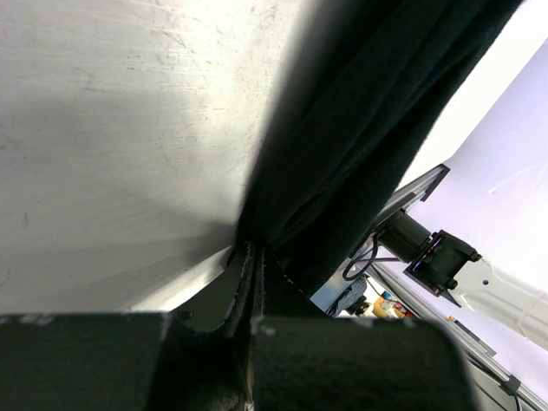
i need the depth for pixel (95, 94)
It's about 6.2 cm away.

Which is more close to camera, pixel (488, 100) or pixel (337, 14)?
Pixel (337, 14) is the nearer one.

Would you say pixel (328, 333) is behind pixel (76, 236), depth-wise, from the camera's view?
No

